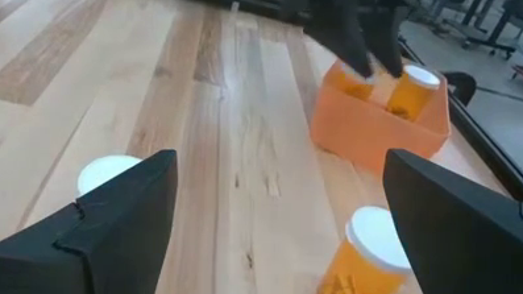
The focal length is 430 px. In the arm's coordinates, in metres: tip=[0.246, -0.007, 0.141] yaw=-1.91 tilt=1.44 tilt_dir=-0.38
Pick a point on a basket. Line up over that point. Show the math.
Basket: pixel (378, 131)
Where the gripper would land: below the picture
Offset right in the picture ≈ 0.167 m
Offset up in the picture ≈ 0.255 m
Picture right, in the arm's axes = (cos(yaw), sin(yaw)) = (cos(-1.91), sin(-1.91)) = (-0.333, -0.943)
Picture up, in the arm's axes = (-sin(yaw), cos(yaw)) = (0.943, -0.333)
Move = offset right × picture right + offset up × picture up = 0.167 × (-0.333, -0.943) + 0.255 × (0.943, -0.333) = (0.185, -0.242) m
New position = tip + move = (0.246, -0.007) + (0.185, -0.242) = (0.431, -0.249) m
Length of the move = √(0.185² + (-0.242)²) = 0.305 m
Already lined up (within 0.02 m)? 0.305 ≥ 0.02, so no
